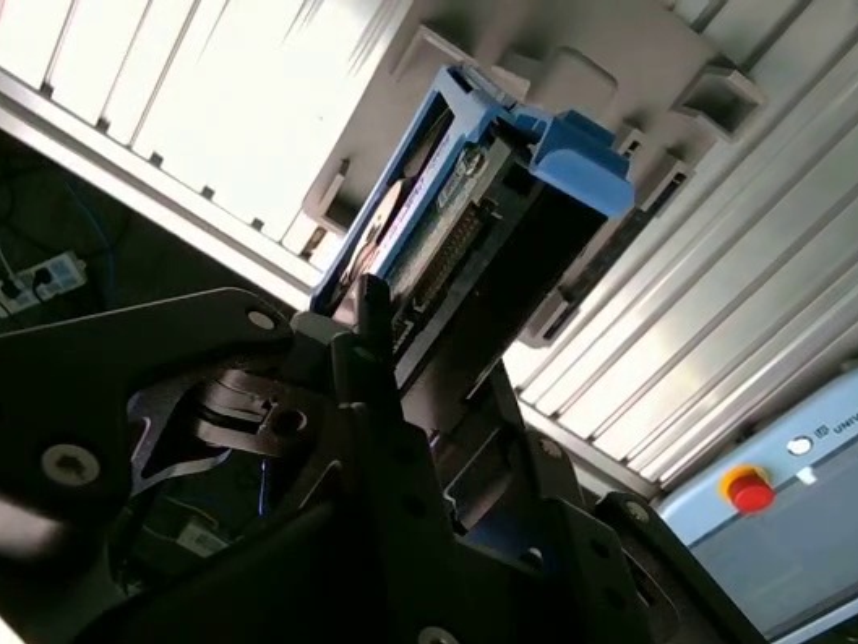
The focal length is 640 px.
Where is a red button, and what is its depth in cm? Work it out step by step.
Pixel: (748, 493)
Endpoints: (735, 479), (765, 509)
Size in the image = sqrt((765 - 735)^2 + (509 - 479)^2) = 42 px
Actual size: about 3.1 cm
Distance = focal length * actual size / size in the image = 640 * 3.1 / 42 = 47.2 cm
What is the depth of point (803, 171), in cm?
41.7
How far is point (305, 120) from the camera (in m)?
0.416
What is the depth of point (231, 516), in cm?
162.4
